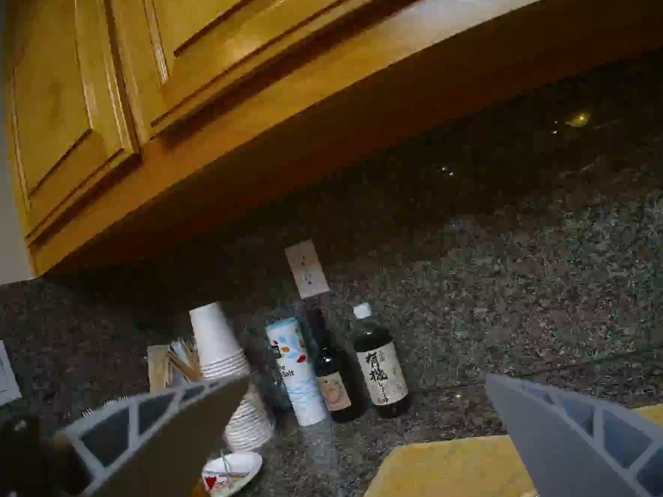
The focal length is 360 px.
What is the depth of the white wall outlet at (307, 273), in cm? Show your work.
Actual span ≈ 11.0 cm
Opposite edges: (297, 243), (315, 295)
Span in pixels = √((315 − 297)² + (295 − 243)²) = 55 px
Distance = focal length × actual span / span in pixels = 360 × 11.0 / 55 = 72.0 cm
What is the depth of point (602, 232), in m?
0.541
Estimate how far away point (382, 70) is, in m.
0.350
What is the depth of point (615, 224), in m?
0.532
